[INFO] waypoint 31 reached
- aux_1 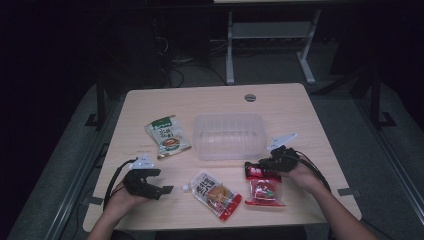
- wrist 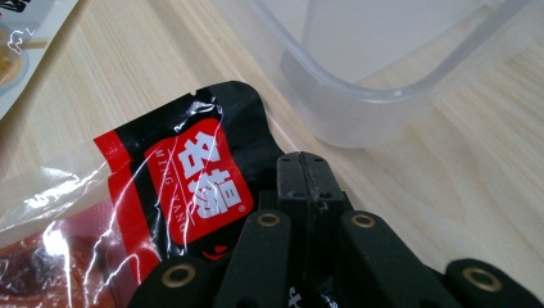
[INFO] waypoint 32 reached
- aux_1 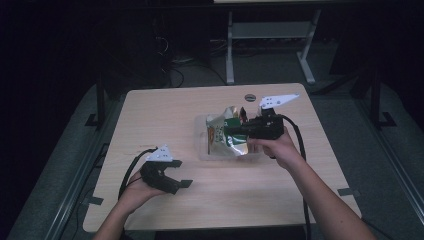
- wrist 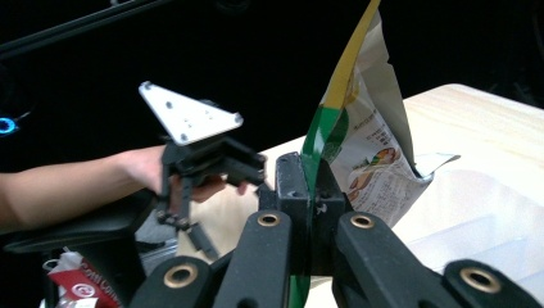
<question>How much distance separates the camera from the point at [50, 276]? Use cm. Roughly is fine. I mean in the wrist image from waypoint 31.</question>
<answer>10cm</answer>
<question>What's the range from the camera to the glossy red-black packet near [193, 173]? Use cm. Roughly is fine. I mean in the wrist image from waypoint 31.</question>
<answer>11cm</answer>
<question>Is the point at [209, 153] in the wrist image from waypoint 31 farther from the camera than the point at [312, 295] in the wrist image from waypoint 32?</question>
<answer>no</answer>
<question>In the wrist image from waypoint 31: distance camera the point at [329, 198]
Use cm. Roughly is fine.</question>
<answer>7cm</answer>
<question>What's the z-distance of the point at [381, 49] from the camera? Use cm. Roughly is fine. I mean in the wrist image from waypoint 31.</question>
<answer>14cm</answer>
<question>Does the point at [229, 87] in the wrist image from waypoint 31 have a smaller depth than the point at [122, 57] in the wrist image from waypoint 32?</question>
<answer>yes</answer>
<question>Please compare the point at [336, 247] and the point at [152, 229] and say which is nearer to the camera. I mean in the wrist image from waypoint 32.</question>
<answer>the point at [336, 247]</answer>
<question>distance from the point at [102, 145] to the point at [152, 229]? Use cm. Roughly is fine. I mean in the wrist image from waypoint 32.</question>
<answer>56cm</answer>
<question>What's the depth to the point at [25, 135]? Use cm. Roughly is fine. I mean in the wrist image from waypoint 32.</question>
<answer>108cm</answer>
